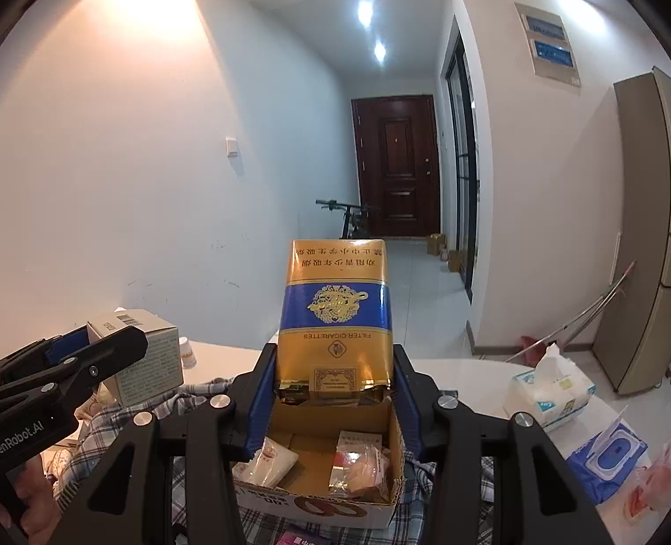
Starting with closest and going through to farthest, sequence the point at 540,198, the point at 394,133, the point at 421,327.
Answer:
the point at 540,198, the point at 421,327, the point at 394,133

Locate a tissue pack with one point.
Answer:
[551,394]

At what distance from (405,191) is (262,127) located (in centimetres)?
278.3

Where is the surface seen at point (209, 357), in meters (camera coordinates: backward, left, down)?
(-0.524, 0.274, 0.185)

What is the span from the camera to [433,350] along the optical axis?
5.240 feet

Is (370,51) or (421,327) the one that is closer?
(421,327)

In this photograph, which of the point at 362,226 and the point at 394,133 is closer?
the point at 362,226

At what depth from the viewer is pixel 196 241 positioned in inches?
40.08

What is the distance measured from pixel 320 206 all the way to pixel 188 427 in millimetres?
2440

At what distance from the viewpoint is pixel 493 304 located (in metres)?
1.331

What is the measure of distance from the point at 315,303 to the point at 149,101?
1081 mm

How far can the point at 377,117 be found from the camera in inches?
135.97

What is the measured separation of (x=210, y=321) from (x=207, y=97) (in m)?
1.037

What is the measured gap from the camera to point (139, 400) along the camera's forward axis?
0.114 m

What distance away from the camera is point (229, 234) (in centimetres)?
122.2

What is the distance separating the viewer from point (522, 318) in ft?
4.254

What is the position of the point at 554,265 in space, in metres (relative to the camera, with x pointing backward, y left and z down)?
(-1.135, -1.209, -0.050)

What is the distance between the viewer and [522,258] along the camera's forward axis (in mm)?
1190
